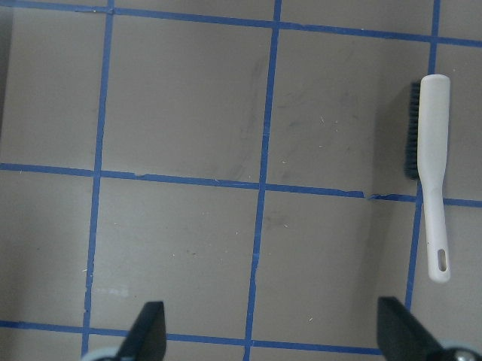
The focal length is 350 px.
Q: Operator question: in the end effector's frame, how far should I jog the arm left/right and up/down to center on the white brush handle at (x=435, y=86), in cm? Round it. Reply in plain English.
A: In gripper coordinates, pointing the fingers straight at the white brush handle at (x=435, y=86) calls for a shift of 24 cm right and 15 cm up.
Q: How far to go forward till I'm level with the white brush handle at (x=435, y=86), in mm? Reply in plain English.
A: The approach depth from the fingertips to the white brush handle at (x=435, y=86) is about 323 mm.
